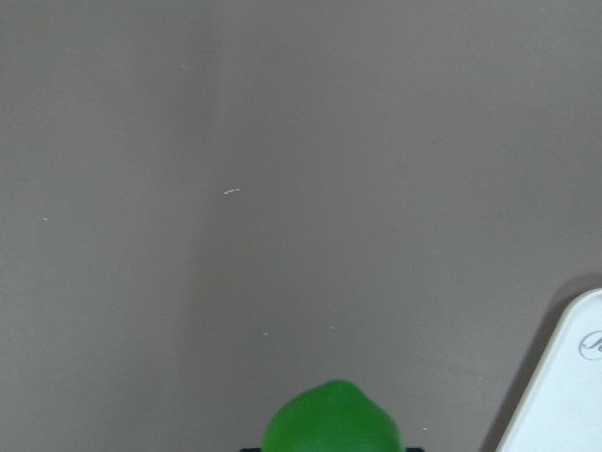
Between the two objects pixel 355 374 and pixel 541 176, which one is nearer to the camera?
pixel 541 176

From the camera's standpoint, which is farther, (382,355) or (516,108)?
(382,355)

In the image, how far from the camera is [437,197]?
1.117ft

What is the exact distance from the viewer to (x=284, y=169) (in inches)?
13.27

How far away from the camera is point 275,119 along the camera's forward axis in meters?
0.331

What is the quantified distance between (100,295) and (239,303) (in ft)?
0.362

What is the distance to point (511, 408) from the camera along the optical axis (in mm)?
368

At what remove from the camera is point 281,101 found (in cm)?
32.9

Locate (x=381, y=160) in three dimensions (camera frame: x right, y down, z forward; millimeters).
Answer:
(60, -49, 336)

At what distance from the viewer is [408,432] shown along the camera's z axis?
37.2cm

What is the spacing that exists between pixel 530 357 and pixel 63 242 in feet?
1.253

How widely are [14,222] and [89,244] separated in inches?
2.37

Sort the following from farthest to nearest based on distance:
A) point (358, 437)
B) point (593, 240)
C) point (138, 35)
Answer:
1. point (593, 240)
2. point (138, 35)
3. point (358, 437)

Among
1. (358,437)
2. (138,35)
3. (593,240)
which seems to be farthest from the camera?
(593,240)

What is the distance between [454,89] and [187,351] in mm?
287

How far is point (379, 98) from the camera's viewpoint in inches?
12.92

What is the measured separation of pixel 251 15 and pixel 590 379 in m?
0.388

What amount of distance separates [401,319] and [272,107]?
0.191 metres

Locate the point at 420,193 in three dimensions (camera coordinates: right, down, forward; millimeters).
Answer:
(90, -24, 340)

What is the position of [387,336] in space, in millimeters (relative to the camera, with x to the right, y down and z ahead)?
(69, 88, 359)

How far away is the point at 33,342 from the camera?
14.30 inches

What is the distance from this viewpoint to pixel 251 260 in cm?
34.9

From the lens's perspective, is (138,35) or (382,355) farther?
(382,355)
